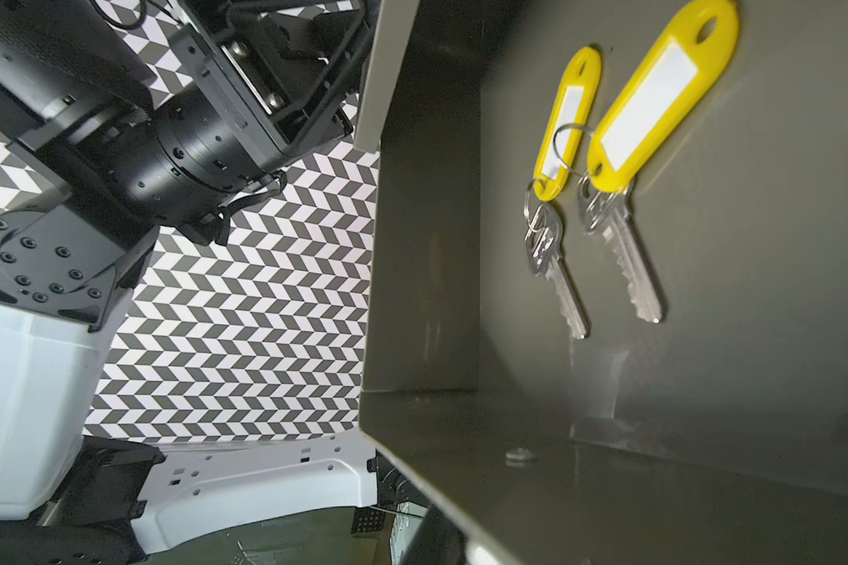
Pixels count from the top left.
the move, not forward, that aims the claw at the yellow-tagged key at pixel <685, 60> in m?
right 0.040 m; up 0.087 m

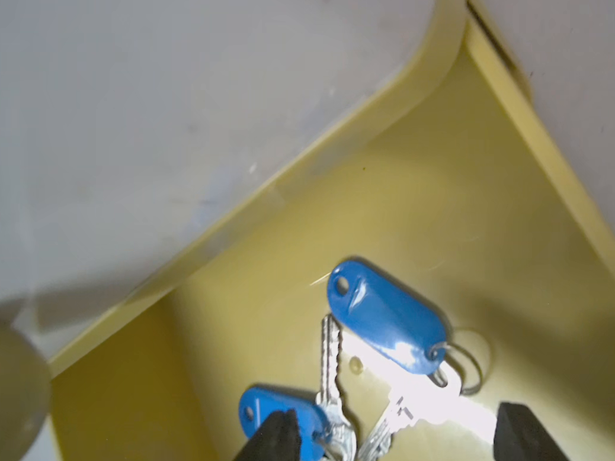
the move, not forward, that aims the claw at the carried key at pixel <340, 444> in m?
left 0.010 m; down 0.059 m

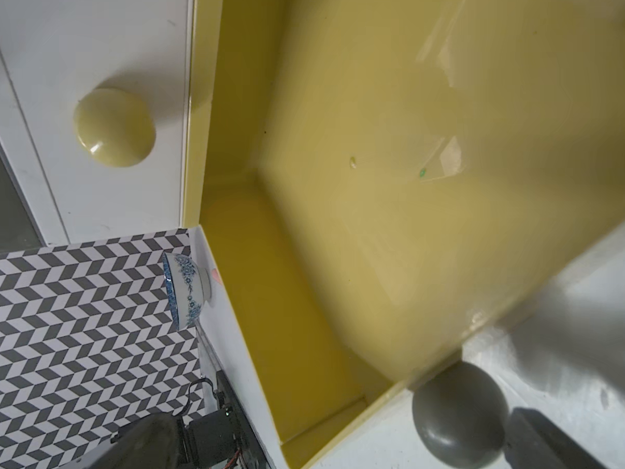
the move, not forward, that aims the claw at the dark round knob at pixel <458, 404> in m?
right 0.039 m; up 0.002 m

